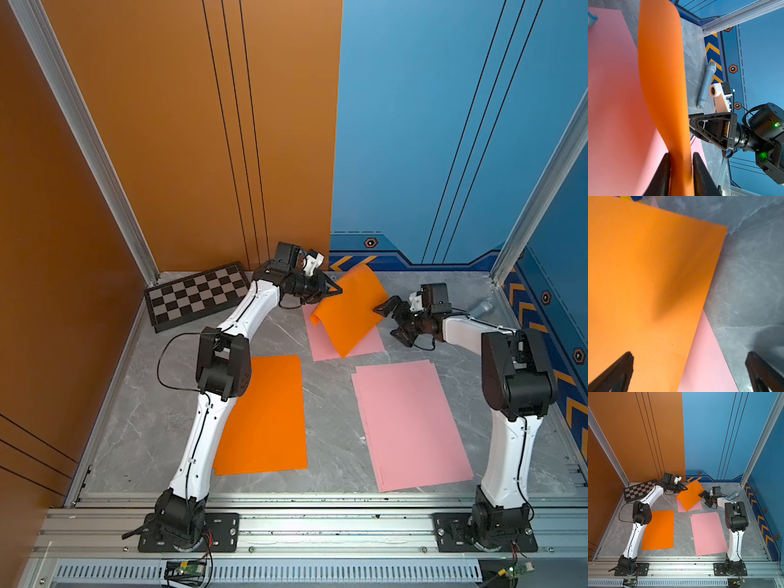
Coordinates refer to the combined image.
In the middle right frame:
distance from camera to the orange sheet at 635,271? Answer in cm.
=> 12.2cm
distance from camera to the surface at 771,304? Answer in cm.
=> 8.5cm
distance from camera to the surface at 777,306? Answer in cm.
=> 8.2cm
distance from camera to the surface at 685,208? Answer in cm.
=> 14.1cm
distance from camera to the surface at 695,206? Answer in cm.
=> 12.9cm
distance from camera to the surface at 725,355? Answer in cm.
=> 12.5cm
